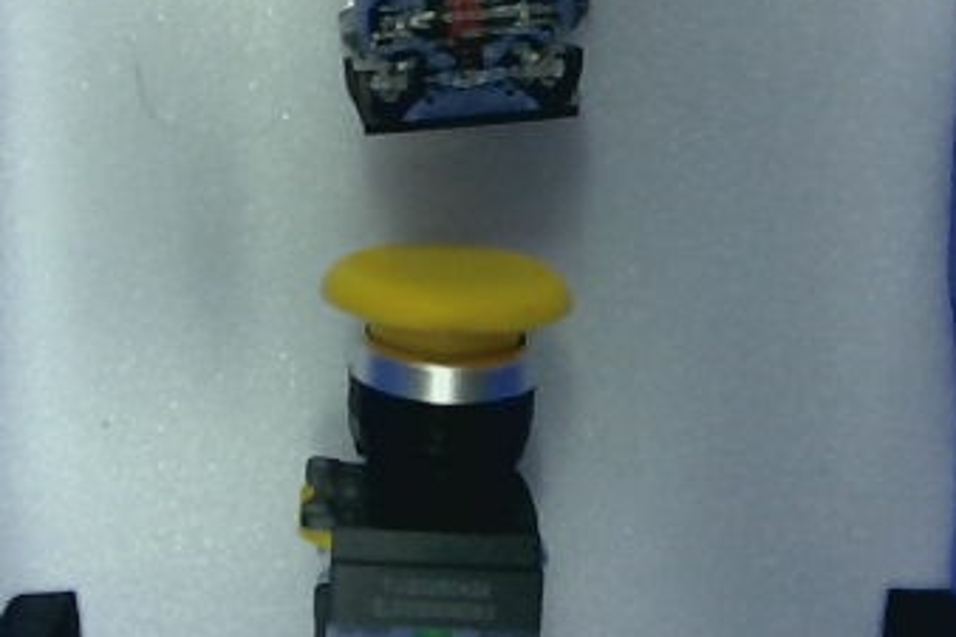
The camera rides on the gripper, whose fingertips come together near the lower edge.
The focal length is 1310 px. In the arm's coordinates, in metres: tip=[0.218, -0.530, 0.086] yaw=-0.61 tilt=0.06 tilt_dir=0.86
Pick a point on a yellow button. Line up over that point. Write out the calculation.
Yellow button: at (425, 298)
Going straight down, the gripper lands at: (474, 512)
Error right in the image ≈ -0.007 m
Error up in the image ≈ 0.033 m
Image right, in the arm's axes = (cos(yaw), sin(yaw)) = (cos(-0.61), sin(-0.61)) = (0.820, -0.573)
Image up, in the arm's axes = (-sin(yaw), cos(yaw)) = (0.573, 0.820)
Move = error right × image right + error up × image up = -0.007 × (0.820, -0.573) + 0.033 × (0.573, 0.820) = (0.013, 0.031) m
Target = tip + move = (0.218, -0.530) + (0.013, 0.031) = (0.231, -0.499) m
Length of the move = √(0.013² + 0.031²) = 0.034 m
Already lined up (within 0.02 m)? 0.034 ≥ 0.02, so no
